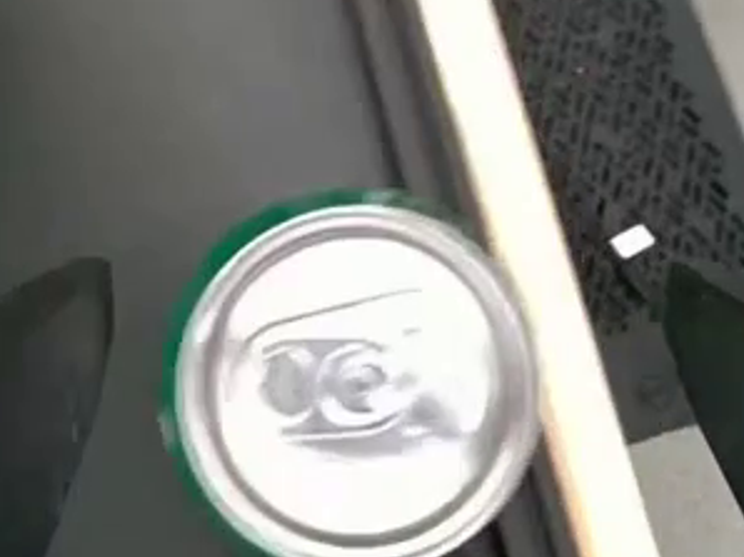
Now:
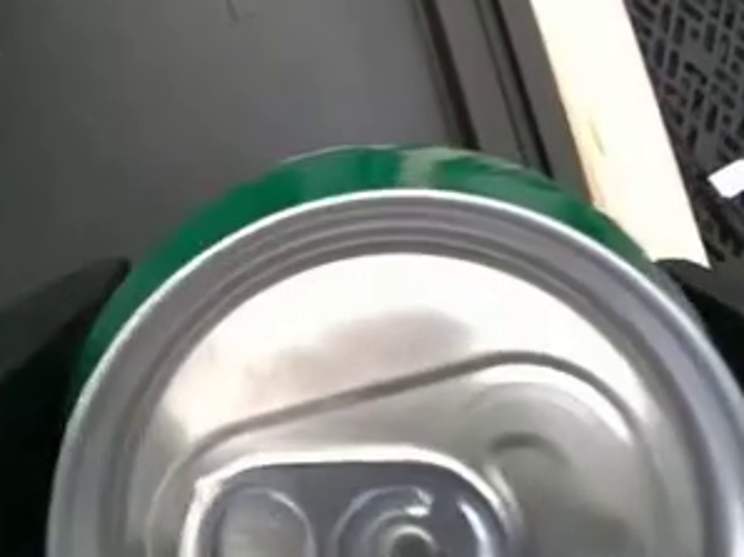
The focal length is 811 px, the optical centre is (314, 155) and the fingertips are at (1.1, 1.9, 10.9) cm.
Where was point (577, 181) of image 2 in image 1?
[479, 228]
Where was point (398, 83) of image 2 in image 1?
[345, 159]
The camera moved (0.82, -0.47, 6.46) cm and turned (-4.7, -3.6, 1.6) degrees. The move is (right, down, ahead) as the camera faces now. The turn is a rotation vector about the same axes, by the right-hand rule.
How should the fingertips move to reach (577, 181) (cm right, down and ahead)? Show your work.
In image 1: (479, 228)
Lens distortion: small
Corrected for the turn = (479, 228) rotated by (4.7, 3.6, -1.6) degrees = (533, 156)
Parallax in x = 533 − 577 = -44 px
Pixels from centre = 533 − 314 = 219 px
Depth = (focal length × move right − pixels from centre × move ahead) ÷ parallax = (811 × 0.82 − 219 × 6.46) ÷ (-44) = (665.02 − 1414.74) ÷ (-44) = -749.72 ÷ (-44) = 17.0 cm
Right of the camera = (x − centre x) × depth ÷ focal length = (577 − 314) × 17.0 ÷ 811 = 5.5 cm
Down from the camera = (y − centre y) × depth ÷ focal length = (181 − 155) × 17.0 ÷ 811 = 0.5 cm
Offset = (right, down, depth) − fingertips = (5.5, 0.5, 17.0) − (1.1, 1.9, 10.9) = (4.4, -1.4, 6.1) cm
Between the fingers? no
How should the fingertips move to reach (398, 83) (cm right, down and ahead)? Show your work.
In image 1: (345, 159)
Lens distortion: small
Corrected for the turn = (345, 159) rotated by (4.7, 3.6, -1.6) degrees = (396, 91)
Parallax in y = 91 − 83 = 8 px, too small to triangulate
Depth by eye ≈ 19.1 cm
Right of the camera = (x − centre x) × depth ÷ focal length = (398 − 314) × 19.1 ÷ 811 = 2.0 cm
Down from the camera = (y − centre y) × depth ÷ focal length = (83 − 155) × 19.1 ÷ 811 = -1.7 cm
Offset = (right, down, depth) − fingertips = (2.0, -1.7, 19.1) − (1.1, 1.9, 10.9) = (0.9, -3.6, 8.2) cm
Between the fingers? no
